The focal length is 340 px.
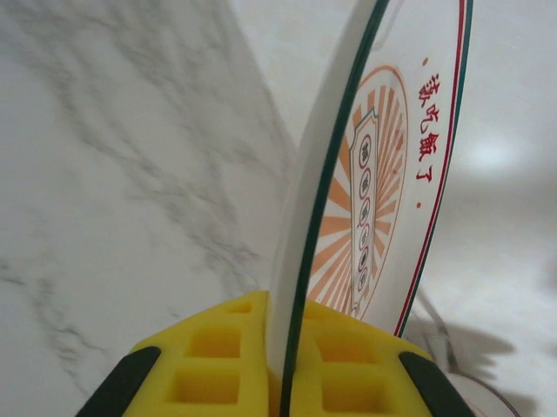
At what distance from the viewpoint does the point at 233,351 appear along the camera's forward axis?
2.77 inches

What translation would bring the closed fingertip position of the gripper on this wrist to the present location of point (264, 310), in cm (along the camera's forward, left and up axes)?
(-1.6, 0.4, 0.5)

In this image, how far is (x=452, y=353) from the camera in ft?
1.956

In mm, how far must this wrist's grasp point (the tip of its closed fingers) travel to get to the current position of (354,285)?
72

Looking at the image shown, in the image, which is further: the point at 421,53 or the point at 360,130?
the point at 421,53

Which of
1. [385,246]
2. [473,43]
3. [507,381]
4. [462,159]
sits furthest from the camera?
[507,381]

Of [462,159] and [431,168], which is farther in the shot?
[462,159]

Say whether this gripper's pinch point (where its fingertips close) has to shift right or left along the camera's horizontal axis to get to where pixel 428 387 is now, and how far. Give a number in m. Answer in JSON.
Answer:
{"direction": "right", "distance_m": 0.023}

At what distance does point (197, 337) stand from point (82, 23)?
0.751ft

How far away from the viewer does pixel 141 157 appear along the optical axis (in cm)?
23.5

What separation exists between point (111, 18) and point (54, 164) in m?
0.118

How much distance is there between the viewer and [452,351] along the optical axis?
1.945ft

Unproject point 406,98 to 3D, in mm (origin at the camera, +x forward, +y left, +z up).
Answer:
(146, -55, 47)

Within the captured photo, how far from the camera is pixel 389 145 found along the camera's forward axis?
0.485 feet

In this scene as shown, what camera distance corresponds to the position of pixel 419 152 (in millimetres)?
177

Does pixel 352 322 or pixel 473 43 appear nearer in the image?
pixel 352 322

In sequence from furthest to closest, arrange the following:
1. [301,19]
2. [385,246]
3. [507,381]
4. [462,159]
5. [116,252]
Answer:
1. [507,381]
2. [462,159]
3. [301,19]
4. [116,252]
5. [385,246]

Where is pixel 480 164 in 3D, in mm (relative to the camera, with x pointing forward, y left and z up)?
(381, -229, 48)

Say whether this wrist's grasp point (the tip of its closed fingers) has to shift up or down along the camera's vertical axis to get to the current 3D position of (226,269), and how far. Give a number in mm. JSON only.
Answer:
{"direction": "down", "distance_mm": 24}

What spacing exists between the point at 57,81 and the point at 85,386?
17.0cm

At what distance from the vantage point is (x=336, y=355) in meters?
0.071

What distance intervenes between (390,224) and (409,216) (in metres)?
0.023

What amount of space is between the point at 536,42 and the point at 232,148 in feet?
0.948

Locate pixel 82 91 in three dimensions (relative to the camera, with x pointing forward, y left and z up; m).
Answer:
(0.205, 0.118, 0.070)

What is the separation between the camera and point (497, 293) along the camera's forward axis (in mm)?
482

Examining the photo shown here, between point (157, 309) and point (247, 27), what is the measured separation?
0.312 metres

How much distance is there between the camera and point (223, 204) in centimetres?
30.2
